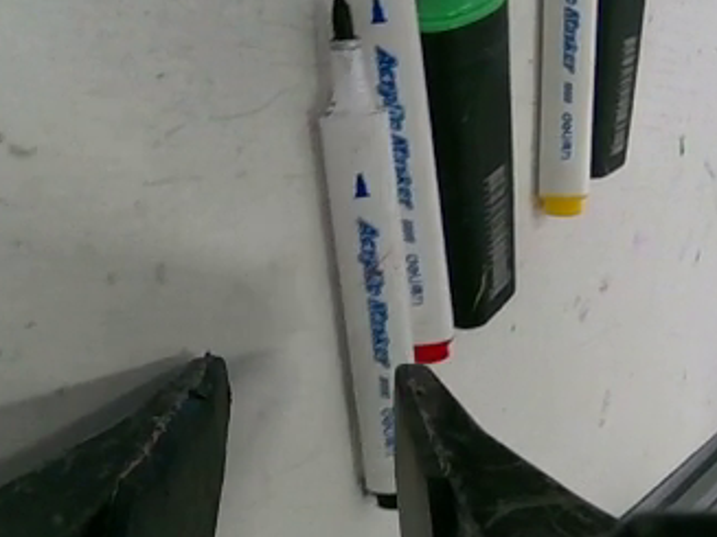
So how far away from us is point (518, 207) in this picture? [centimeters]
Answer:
23.2 centimetres
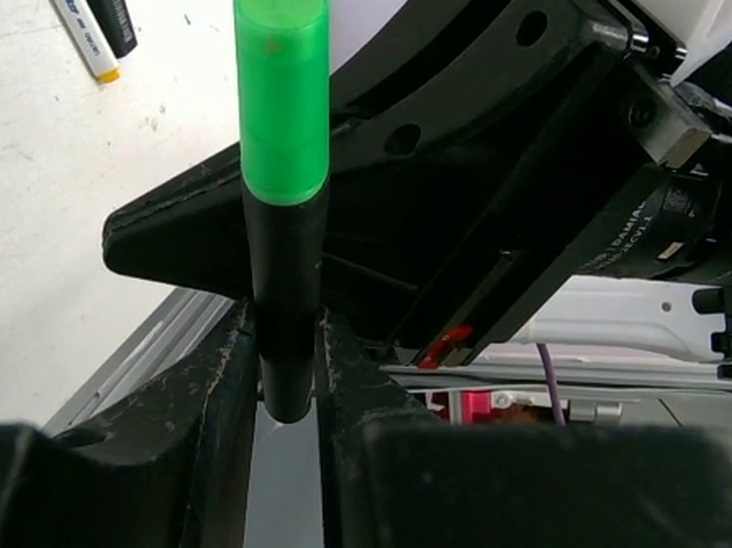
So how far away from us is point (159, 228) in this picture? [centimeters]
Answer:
15.0 centimetres
